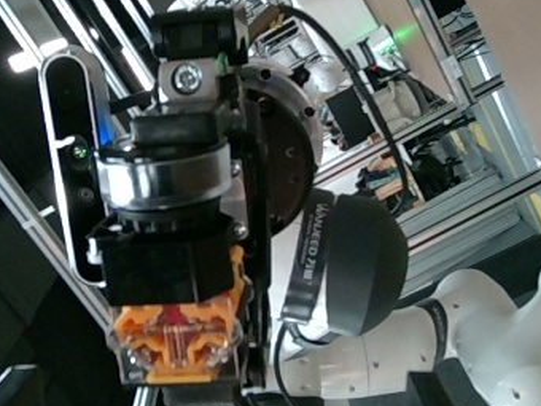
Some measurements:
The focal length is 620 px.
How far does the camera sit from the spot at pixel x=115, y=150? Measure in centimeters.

15.1

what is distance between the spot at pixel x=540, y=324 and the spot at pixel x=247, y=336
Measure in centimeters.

74.9

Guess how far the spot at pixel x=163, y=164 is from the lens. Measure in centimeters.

14.2

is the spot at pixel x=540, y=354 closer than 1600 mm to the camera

Yes.

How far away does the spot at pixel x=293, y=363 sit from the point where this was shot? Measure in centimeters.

73.6

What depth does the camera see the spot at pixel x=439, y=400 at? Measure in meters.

0.134

